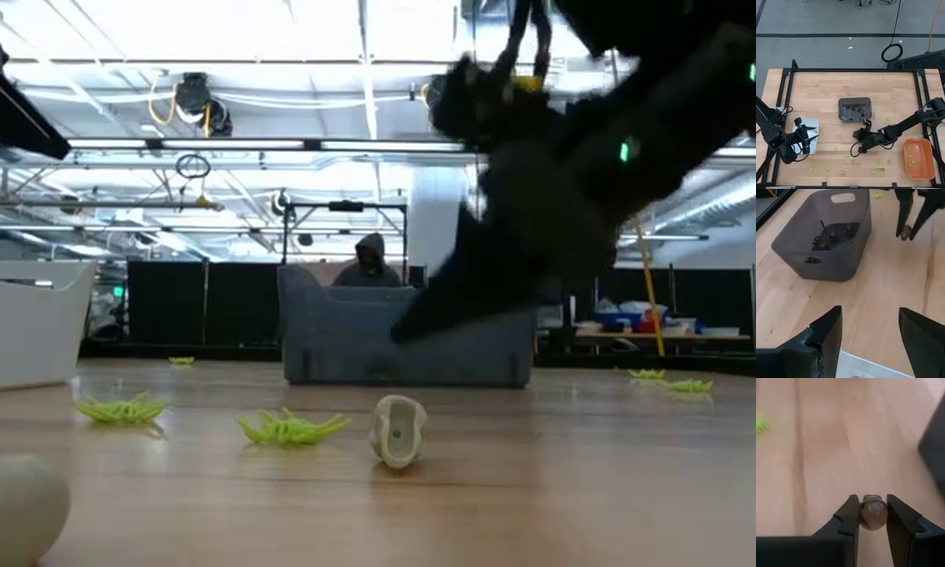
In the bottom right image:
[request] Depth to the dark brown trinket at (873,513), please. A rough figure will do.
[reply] 3 inches.
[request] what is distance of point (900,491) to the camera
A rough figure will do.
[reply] 6 inches.
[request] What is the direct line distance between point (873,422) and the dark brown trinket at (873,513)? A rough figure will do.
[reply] 5 inches.
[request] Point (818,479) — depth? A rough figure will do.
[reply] 6 inches.
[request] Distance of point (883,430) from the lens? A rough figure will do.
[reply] 8 inches.
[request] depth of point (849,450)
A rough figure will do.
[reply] 7 inches.
